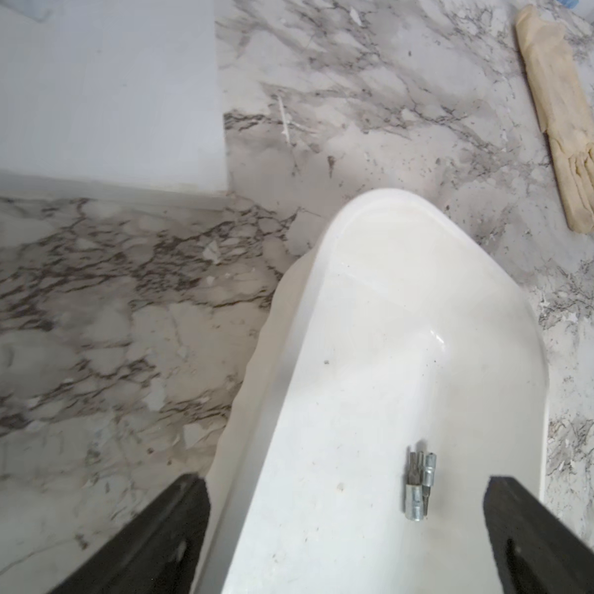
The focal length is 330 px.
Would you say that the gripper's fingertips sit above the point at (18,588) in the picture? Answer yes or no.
Yes.
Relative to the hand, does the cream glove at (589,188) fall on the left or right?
Right.
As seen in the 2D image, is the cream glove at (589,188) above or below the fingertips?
Above.
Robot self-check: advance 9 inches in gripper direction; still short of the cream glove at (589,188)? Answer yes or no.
Yes.
